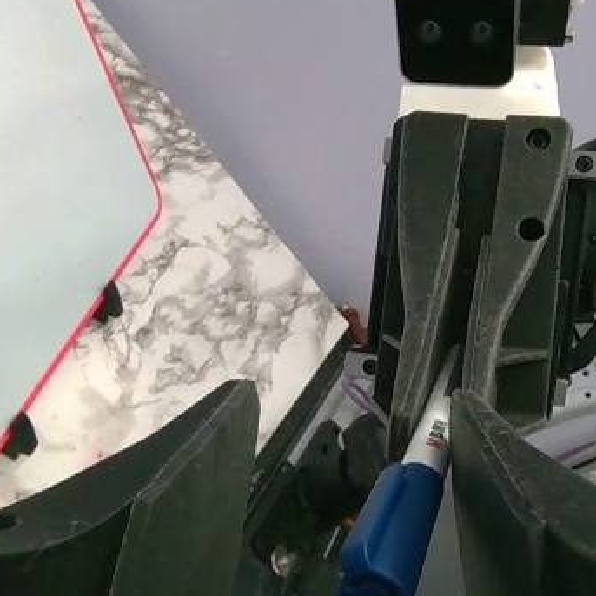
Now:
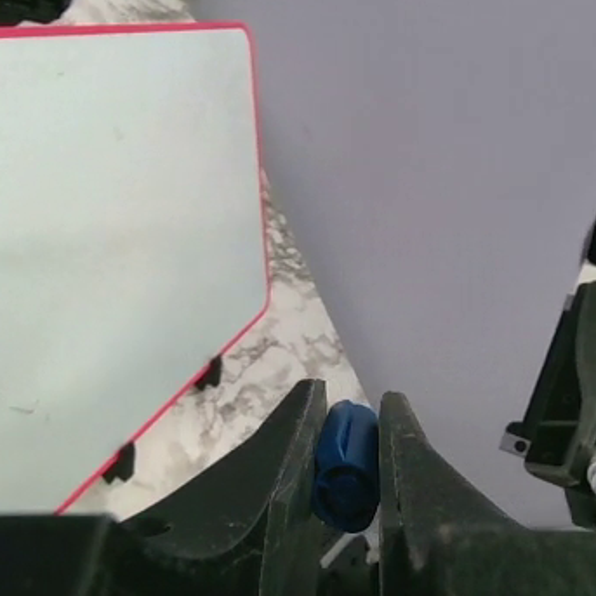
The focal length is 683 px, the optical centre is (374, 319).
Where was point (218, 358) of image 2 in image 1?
[111, 286]
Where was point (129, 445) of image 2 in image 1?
[21, 417]
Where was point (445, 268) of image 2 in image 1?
[357, 112]
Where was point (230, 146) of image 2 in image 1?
[44, 32]
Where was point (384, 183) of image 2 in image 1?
[266, 27]
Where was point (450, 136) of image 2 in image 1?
out of view
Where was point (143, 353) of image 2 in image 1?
[3, 312]
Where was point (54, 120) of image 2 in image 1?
out of view
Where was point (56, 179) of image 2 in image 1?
out of view
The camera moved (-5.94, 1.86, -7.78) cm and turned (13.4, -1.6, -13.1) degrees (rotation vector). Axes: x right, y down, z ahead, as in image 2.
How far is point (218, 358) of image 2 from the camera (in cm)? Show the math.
In image 1: (111, 286)
Lens distortion: small
Without the rotation = (111, 286) rotated by (-13.4, 1.6, 13.1) degrees = (127, 388)
Parallax in x = 127 − 218 = -91 px
Pixels from centre = 127 − 374 = -247 px
Depth = (focal length × move right − pixels from centre × move ahead) / parallax = (683 × (-5.94) − (-247) × (-7.78)) / (-91) = (-4057.02 − 1921.66) / (-91) = -5978.68 / (-91) = 65.7 cm
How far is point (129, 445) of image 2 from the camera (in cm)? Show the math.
In image 1: (21, 417)
Lens distortion: small
Without the rotation = (21, 417) rotated by (-13.4, 1.6, 13.1) degrees = (-4, 498)
Parallax in x = -4 − 129 = -133 px
Pixels from centre = -4 − 374 = -378 px
Depth = (focal length × move right − pixels from centre × move ahead) / parallax = (683 × (-5.94) − (-378) × (-7.78)) / (-133) = (-4057.02 − 2940.84) / (-133) = -6997.86 / (-133) = 52.6 cm
